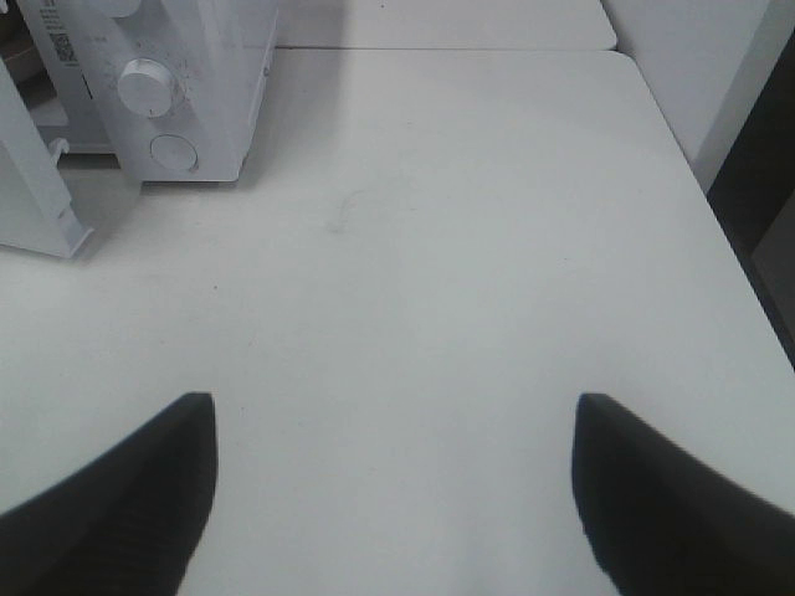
- In the image seen by the wrist camera, must the arm shift upward or downward to aim at the round button at (150, 92)?
- Up.
- Along the tool's pointing axis, how far past the tip is the round button at (150, 92)?
- 35.1 centimetres.
- Lateral offset, tool tip to the round button at (150, 92)?
- 16.4 centimetres left.
